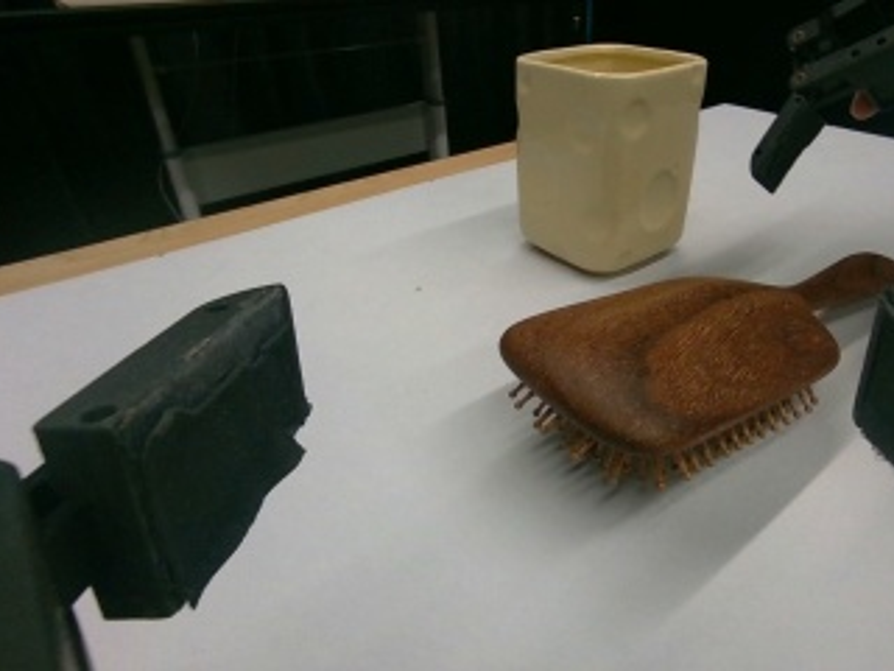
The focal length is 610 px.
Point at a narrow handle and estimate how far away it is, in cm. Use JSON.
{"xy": [867, 272], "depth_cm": 29.7}
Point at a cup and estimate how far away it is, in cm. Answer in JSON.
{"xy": [607, 96], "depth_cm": 28.9}
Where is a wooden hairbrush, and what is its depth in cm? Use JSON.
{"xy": [669, 370], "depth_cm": 21.0}
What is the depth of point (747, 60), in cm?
116.9
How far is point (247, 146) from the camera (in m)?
1.573
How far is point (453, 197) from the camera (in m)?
0.466
